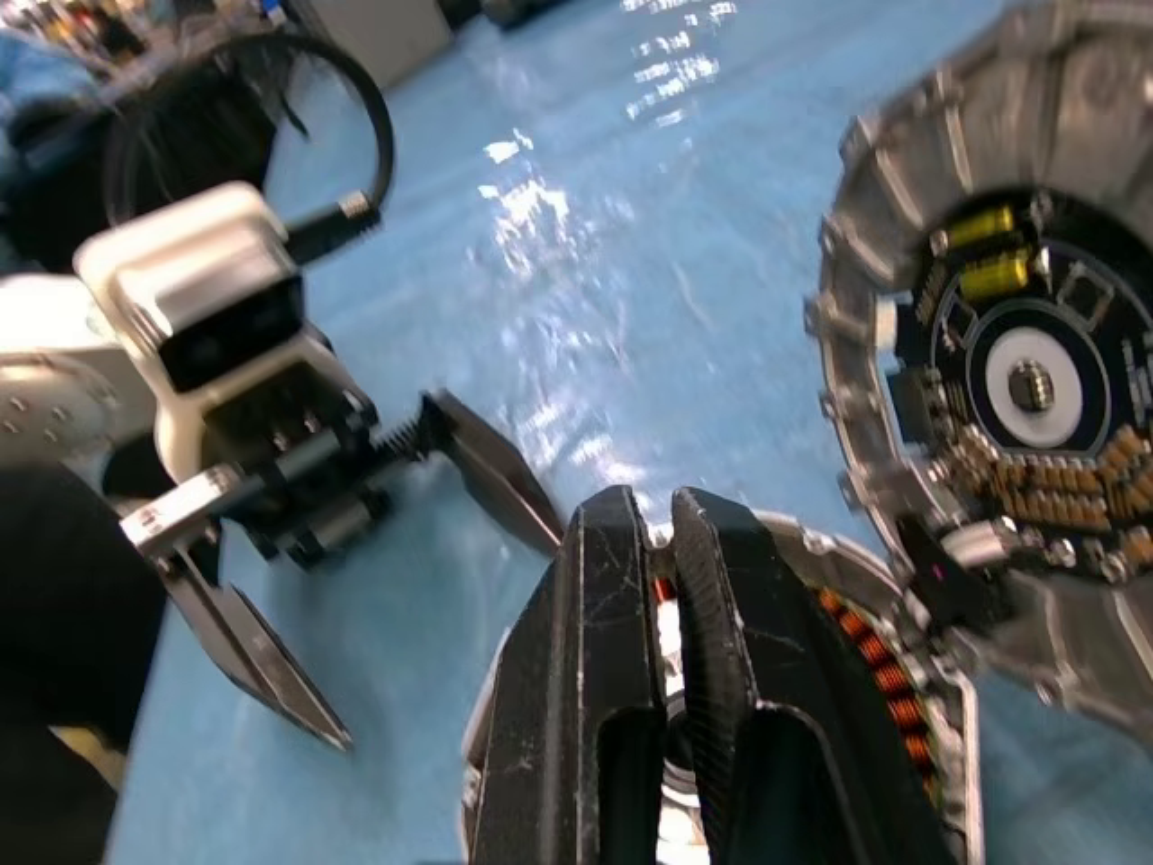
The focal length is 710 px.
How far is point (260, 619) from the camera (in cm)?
18.5
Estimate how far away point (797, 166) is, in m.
0.31
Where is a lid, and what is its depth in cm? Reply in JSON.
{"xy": [979, 316], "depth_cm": 10.4}
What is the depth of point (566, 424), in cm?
25.1
